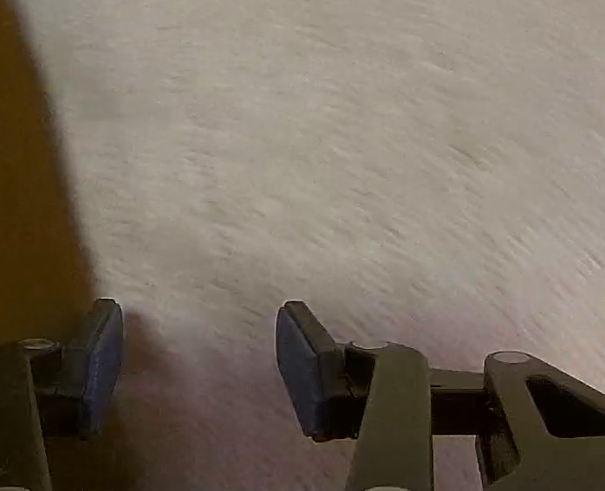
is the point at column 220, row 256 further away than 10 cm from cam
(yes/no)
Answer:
yes
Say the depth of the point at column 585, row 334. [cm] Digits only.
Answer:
16.4
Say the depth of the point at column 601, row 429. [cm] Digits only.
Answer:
8.1
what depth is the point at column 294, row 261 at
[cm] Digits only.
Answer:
17.5
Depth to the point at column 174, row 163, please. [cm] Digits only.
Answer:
18.2
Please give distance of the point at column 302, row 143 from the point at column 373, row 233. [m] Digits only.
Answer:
0.032
